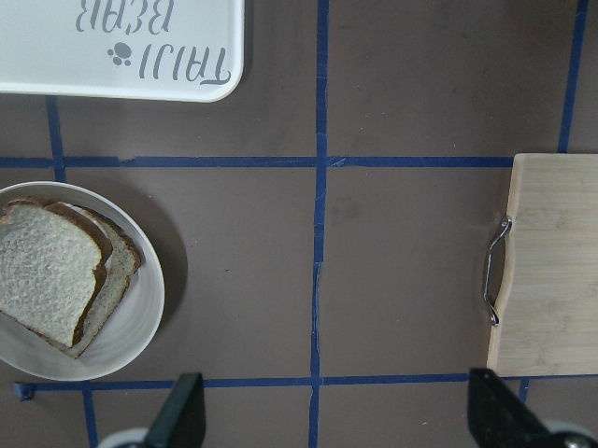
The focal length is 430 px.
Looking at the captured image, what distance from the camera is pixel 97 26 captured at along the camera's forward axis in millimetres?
377

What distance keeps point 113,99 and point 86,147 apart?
5.2 centimetres

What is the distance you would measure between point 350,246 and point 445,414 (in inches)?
9.15

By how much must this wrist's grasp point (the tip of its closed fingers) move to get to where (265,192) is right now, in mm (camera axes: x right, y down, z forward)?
(-46, -88, 262)

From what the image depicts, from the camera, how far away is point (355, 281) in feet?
1.475

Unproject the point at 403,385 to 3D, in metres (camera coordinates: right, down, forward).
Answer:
(0.113, 0.179, 0.482)

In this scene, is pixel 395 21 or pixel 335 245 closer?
pixel 395 21

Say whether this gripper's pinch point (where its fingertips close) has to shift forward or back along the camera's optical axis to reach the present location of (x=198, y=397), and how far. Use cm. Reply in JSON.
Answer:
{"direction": "back", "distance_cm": 2.1}

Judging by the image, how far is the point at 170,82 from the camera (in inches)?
15.40

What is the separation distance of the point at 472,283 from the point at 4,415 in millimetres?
524

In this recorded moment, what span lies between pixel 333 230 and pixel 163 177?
172mm

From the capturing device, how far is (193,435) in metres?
0.132

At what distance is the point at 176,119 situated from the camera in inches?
15.80

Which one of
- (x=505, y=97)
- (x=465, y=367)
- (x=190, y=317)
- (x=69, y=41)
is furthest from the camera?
(x=465, y=367)

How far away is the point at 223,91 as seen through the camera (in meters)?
0.389

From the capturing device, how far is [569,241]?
17.05 inches

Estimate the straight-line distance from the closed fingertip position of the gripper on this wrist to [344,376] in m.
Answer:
0.336

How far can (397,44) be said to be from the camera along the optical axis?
15.55 inches

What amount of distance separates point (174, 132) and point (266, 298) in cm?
18.7

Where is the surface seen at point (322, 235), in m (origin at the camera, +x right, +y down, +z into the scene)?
(0.022, 0.012, 0.436)

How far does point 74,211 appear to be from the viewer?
38.7 cm

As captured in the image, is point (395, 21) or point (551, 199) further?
point (551, 199)

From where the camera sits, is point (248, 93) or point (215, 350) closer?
point (248, 93)

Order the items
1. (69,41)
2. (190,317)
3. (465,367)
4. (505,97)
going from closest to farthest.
(69,41) → (505,97) → (190,317) → (465,367)

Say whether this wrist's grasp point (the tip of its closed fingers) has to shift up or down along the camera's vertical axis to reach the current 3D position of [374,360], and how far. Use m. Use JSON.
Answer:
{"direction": "down", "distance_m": 0.091}

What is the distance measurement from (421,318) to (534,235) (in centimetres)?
14.0

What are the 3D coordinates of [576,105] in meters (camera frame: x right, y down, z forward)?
(0.265, -0.114, 0.416)
